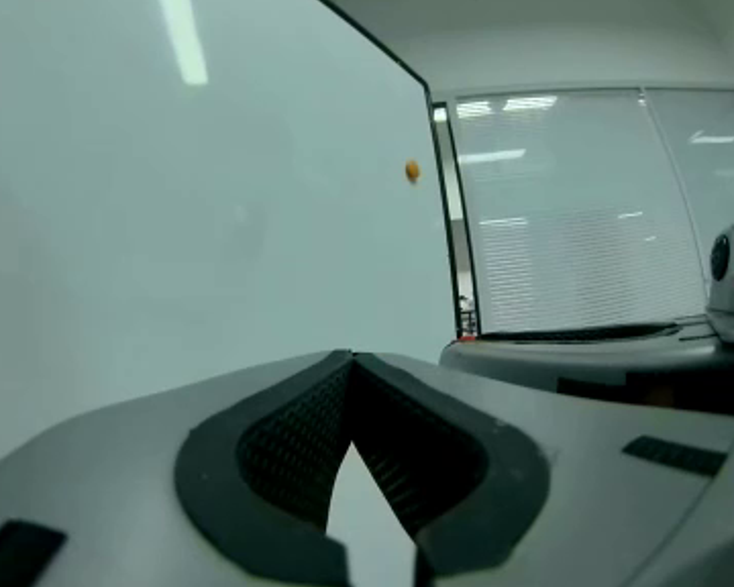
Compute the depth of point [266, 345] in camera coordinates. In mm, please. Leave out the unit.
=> 247
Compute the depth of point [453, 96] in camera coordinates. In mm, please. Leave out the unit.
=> 1490
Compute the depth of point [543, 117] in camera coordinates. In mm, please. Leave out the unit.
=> 1435
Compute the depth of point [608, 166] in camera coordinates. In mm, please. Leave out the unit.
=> 1390
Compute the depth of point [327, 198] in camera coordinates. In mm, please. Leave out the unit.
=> 305
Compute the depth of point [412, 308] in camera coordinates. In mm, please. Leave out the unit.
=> 414
